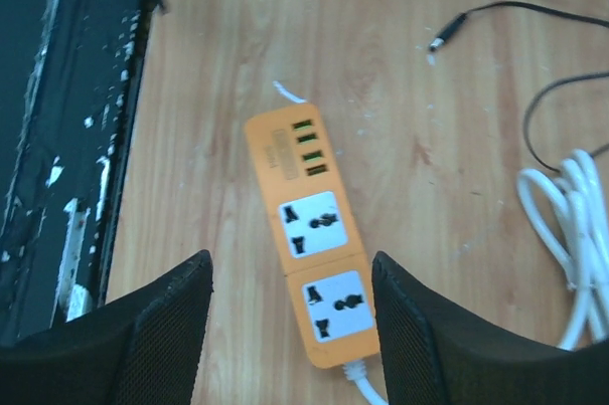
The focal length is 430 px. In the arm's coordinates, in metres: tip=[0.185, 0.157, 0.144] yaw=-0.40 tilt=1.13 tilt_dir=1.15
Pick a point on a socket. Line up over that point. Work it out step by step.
Socket: pixel (312, 229)
Going straight down, the gripper lands at: (290, 287)
Gap right in the image ≈ 0.012 m
Gap up in the image ≈ 0.033 m
Image right, in the arm's axes = (cos(yaw), sin(yaw)) = (cos(-0.40), sin(-0.40)) = (0.921, -0.389)
Image up, in the arm's axes = (-sin(yaw), cos(yaw)) = (0.389, 0.921)
Move = gap right · image right + gap up · image up = 0.012 · (0.921, -0.389) + 0.033 · (0.389, 0.921) = (0.024, 0.026) m
Goal = tip + move = (0.185, 0.157) + (0.024, 0.026) = (0.209, 0.183) m
Distance to move = √(0.024² + 0.026²) = 0.035 m
Lined up to begin with (within 0.02 m)? 0.035 ≥ 0.02, so no
